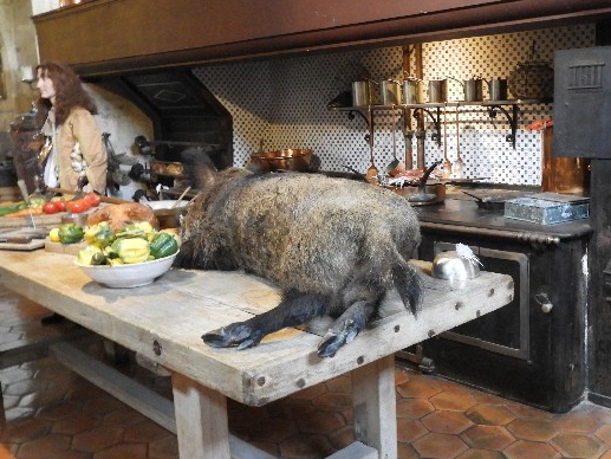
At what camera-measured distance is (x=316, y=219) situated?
2.17 metres

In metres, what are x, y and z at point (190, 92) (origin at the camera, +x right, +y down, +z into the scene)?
(-1.06, -1.28, 6.26)

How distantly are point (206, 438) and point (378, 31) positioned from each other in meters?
2.44

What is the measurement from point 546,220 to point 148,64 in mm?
3663

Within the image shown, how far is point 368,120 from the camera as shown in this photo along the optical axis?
16.6ft

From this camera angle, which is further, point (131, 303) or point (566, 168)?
point (566, 168)

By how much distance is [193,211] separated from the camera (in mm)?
2831

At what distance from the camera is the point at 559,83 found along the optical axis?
10.6ft

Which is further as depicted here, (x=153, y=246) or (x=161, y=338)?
(x=153, y=246)

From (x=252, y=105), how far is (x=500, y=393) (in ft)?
12.3

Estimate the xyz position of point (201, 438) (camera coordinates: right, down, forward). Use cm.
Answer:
(-32, 64, 206)

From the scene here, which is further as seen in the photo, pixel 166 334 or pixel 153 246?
pixel 153 246

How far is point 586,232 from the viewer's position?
3.21 metres

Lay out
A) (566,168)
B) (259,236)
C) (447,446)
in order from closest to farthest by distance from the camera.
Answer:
(259,236), (447,446), (566,168)

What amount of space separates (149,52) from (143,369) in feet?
8.50

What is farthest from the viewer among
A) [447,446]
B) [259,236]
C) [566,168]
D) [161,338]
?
[566,168]

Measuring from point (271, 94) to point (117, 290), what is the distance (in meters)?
3.94

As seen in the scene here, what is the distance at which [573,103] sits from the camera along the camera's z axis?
318 centimetres

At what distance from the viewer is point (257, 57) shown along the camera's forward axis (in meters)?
4.65

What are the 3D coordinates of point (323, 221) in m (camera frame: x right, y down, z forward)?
(0.06, -0.03, 2.15)

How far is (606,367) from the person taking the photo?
3301 millimetres

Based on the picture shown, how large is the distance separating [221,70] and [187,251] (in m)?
3.87

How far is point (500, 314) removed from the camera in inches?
137
